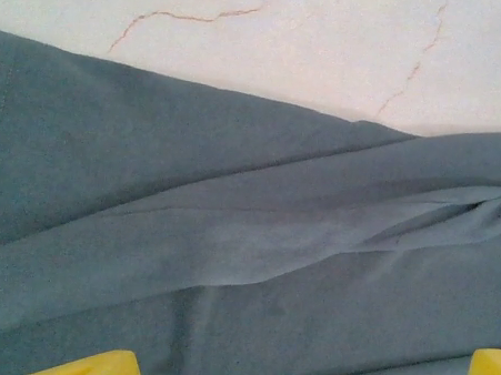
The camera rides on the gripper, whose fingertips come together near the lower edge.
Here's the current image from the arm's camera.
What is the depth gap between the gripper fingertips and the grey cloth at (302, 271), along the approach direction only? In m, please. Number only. 0.151
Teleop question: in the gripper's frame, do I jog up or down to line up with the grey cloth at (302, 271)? down
